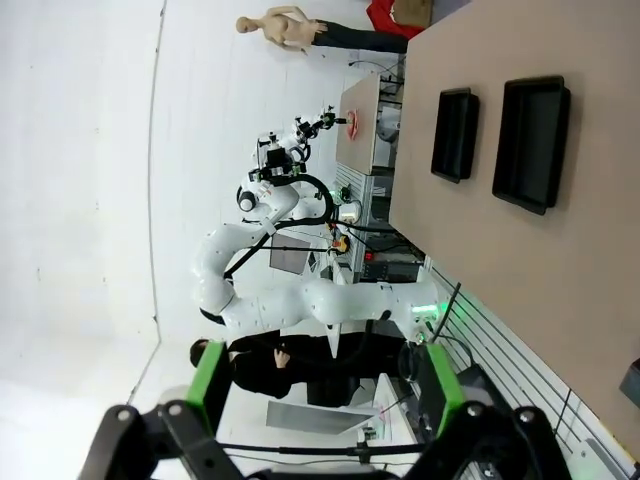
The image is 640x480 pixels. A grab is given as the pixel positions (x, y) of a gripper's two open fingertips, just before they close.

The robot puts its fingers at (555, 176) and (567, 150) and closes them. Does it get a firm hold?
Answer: No

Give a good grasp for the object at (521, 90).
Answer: [[522, 213], [526, 188]]

